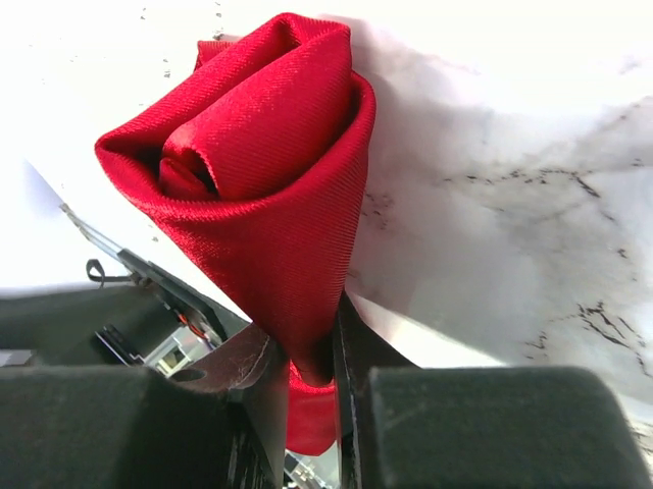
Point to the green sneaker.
I can't tell, because I don't see any green sneaker.
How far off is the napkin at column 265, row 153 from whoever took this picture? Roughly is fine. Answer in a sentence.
The estimated depth of the napkin at column 265, row 153 from the camera is 7 centimetres.
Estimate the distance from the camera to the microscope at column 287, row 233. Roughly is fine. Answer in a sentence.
No microscope in view, so I can't say.
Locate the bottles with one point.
I can't find the bottles in this picture.
